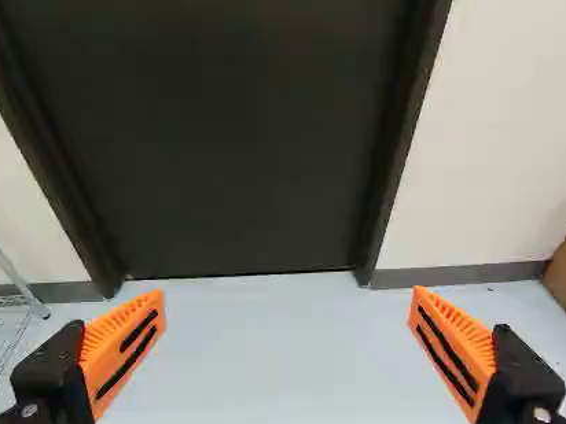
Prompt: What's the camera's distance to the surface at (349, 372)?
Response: Somewhere near 984 mm.

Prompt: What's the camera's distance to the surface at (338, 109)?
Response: Somewhere near 918 mm.

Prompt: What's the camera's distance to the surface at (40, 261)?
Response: Somewhere near 1110 mm.

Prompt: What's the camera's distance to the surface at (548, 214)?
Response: Somewhere near 1073 mm.

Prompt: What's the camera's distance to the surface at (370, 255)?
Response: Somewhere near 1137 mm.

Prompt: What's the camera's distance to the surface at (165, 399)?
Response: Somewhere near 920 mm.

